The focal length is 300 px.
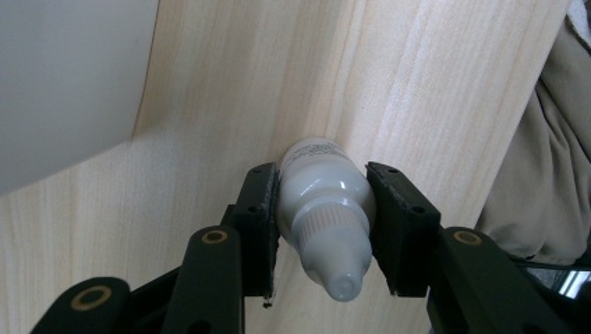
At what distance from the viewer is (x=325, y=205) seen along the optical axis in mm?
79

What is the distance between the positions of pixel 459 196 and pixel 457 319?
0.309 feet

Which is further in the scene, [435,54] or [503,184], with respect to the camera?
[503,184]

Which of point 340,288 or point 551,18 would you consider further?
point 551,18

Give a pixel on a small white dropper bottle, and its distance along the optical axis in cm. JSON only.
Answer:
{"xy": [322, 209], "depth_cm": 7.8}

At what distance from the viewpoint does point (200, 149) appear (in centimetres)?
13.5

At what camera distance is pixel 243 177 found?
0.457 feet

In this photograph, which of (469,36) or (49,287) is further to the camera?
(49,287)

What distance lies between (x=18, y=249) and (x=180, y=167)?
0.095 metres

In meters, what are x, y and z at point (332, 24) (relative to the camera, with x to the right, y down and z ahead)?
(0.015, -0.058, 0.121)

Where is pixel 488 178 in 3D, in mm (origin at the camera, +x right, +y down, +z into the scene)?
(90, 5, 140)

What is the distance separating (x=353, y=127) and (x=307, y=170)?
5.4 centimetres

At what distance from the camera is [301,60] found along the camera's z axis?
0.410 feet

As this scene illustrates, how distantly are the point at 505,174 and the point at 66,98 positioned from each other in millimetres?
254

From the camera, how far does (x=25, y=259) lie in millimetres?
151

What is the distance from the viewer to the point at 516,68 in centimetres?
12.7

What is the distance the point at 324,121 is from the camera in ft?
0.434

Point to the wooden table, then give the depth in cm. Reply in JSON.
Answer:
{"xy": [243, 105], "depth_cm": 13.0}

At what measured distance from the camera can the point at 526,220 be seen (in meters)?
0.224
